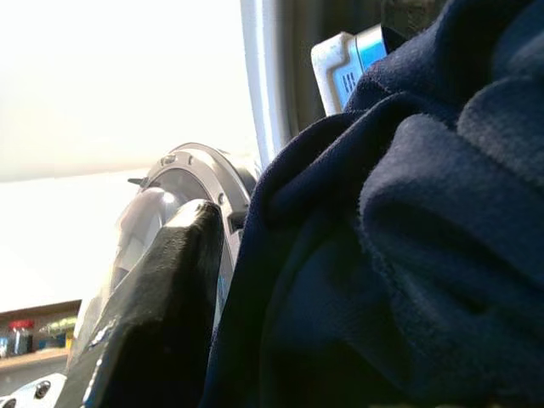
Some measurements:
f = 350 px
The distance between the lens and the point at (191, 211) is 3.6 in.
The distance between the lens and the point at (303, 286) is 3.2 in.
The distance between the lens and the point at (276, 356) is 3.3 in.
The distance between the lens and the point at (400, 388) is 2.7 in.
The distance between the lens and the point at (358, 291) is 2.9 in.
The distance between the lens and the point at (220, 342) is 3.3 in.
